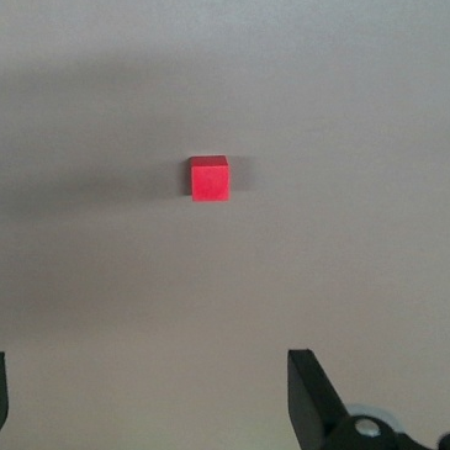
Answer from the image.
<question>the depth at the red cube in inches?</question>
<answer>17.7 inches</answer>
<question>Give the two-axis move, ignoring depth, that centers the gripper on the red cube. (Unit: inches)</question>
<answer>Right 1.7 inches and up 1.4 inches</answer>
